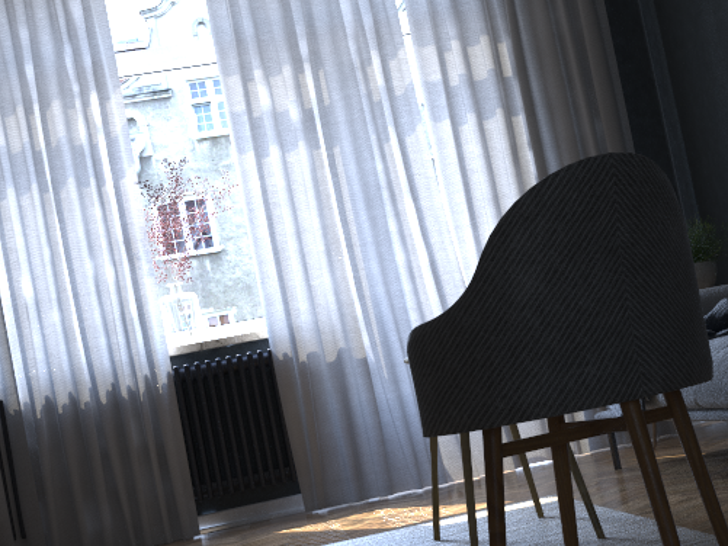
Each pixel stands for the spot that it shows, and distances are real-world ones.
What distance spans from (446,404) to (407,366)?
3275 mm

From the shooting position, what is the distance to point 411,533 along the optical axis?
4.04 meters

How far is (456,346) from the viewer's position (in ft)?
7.93

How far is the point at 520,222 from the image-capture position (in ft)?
7.69

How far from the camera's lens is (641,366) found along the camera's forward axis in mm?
2360

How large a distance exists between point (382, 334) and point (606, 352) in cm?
341

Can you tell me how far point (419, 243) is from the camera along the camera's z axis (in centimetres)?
583

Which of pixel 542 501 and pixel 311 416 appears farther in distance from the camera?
pixel 311 416

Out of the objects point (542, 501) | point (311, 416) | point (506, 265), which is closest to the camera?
point (506, 265)

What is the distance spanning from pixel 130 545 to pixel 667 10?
3.39 meters

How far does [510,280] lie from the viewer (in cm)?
236

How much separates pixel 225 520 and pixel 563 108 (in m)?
2.42

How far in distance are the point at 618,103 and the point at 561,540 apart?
323 cm

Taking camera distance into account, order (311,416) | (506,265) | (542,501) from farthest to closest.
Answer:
(311,416) → (542,501) → (506,265)

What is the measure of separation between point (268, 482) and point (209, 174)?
1.49 metres

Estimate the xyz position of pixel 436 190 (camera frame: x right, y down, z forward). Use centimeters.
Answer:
(33, -37, 586)

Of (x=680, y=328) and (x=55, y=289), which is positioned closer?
(x=680, y=328)

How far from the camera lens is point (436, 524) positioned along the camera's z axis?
3.73 m

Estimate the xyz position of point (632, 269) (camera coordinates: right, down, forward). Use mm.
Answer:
(501, -7, 2372)

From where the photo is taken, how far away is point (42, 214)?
18.7 ft

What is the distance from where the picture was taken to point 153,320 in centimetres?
568

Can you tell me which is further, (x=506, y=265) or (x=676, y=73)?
(x=676, y=73)

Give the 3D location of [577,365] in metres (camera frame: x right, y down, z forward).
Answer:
(0.39, 0.17, 2.34)
